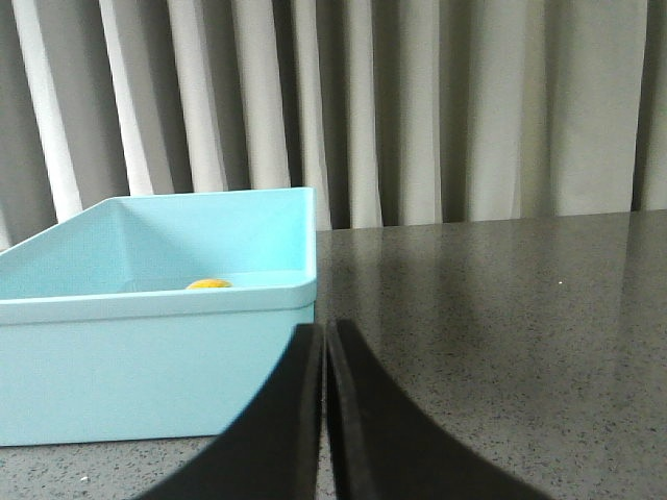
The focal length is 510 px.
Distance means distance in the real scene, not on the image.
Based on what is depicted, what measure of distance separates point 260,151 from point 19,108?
0.351 meters

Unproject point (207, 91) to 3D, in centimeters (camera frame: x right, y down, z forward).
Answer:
(-18.0, -19.3, 72.9)

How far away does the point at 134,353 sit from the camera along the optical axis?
298 millimetres

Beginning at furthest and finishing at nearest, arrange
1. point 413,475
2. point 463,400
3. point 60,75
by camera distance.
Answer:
point 60,75, point 463,400, point 413,475

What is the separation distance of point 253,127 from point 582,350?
1.732ft

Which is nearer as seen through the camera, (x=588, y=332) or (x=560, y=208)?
(x=588, y=332)

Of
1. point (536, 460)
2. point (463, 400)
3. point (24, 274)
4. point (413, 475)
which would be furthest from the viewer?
point (24, 274)

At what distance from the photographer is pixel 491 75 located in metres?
0.742

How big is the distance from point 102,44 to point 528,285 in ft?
2.182

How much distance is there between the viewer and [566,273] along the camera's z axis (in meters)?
0.562

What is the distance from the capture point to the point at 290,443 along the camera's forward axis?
69mm

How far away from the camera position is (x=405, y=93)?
0.747 m

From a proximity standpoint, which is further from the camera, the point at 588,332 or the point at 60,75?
the point at 60,75

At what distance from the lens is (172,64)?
0.767 metres

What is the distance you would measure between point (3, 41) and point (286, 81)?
0.392 meters

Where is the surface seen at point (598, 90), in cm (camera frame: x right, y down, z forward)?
(39.0, -20.2, 76.0)

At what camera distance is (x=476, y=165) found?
0.787 m

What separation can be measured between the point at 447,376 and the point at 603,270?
0.288 m

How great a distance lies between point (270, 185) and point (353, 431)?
28.22 inches

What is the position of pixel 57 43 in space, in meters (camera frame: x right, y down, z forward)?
(-0.375, -0.249, 0.699)

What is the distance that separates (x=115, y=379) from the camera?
0.994 ft

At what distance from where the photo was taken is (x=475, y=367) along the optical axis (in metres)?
0.388
